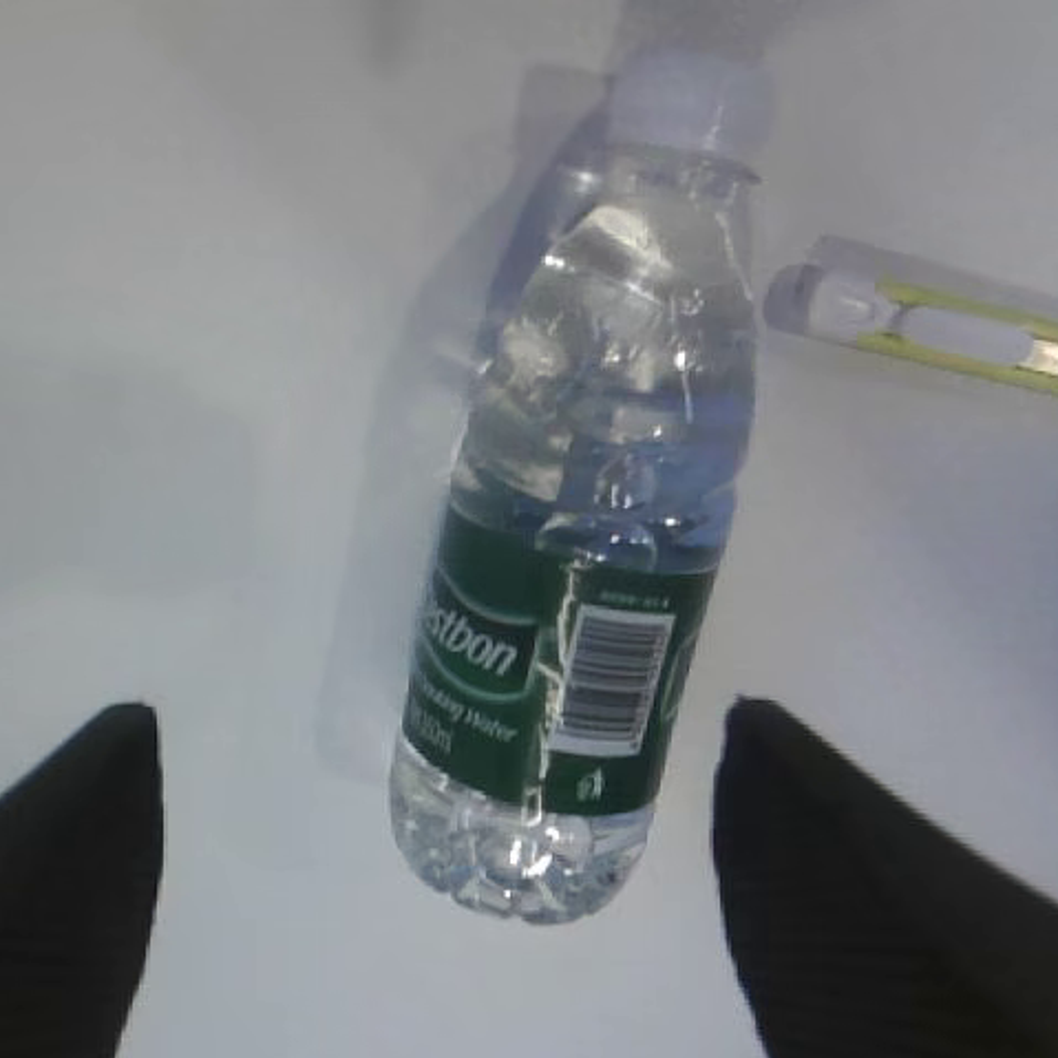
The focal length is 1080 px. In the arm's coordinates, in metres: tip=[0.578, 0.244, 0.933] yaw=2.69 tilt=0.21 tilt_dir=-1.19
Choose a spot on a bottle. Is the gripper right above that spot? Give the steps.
Bottle: pixel (588, 513)
Spot straight below the gripper: (509, 538)
Error right in the image ≈ 0.016 m
Error up in the image ≈ 0.007 m
Image right, in the arm's axes = (cos(yaw), sin(yaw)) = (cos(2.69), sin(2.69)) = (-0.900, 0.436)
Image up, in the arm's axes = (-sin(yaw), cos(yaw)) = (-0.436, -0.900)
Move = error right × image right + error up × image up = 0.016 × (-0.900, 0.436) + 0.007 × (-0.436, -0.900) = (-0.017, 0.001) m
Target = tip + move = (0.578, 0.244) + (-0.017, 0.001) = (0.561, 0.245) m
Distance to move = √((-0.017)² + 0.001²) = 0.017 m
Lined up (within 0.02 m)? 0.017 < 0.02, so yes
